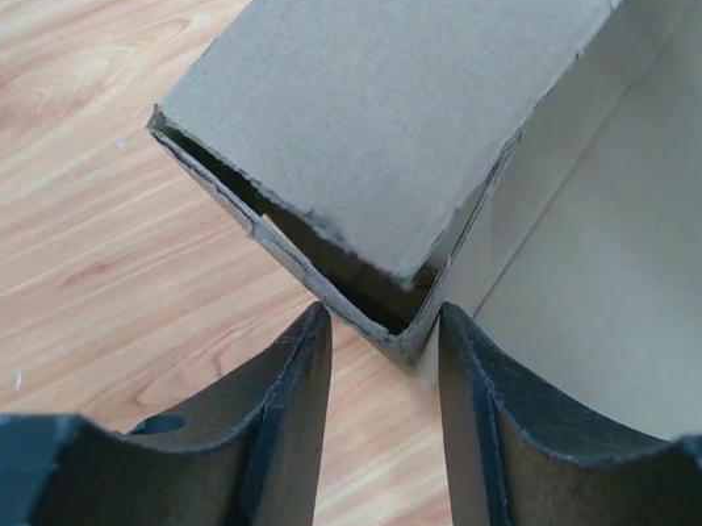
gripper lateral delta to the box at (x=577, y=130) (millimetres; positive means right): +101
tool tip to the box at (x=577, y=130) along axis (millimetres): 157
